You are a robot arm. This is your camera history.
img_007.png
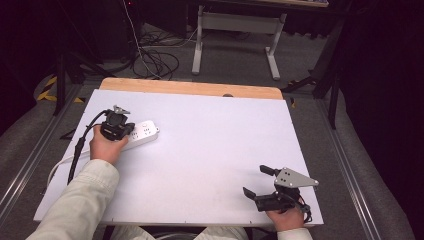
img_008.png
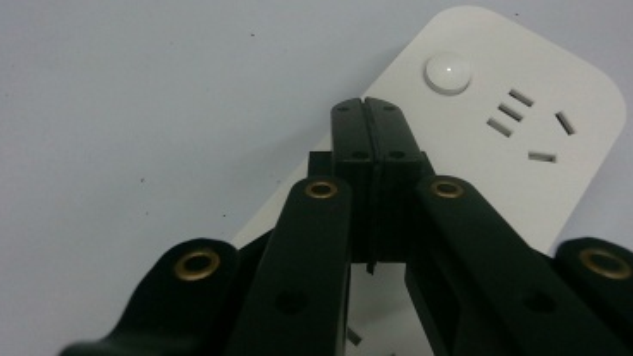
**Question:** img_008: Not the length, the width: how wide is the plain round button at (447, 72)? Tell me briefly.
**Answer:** Maybe 1.4 cm.

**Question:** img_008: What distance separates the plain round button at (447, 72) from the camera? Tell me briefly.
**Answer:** Close to 12.0 cm.

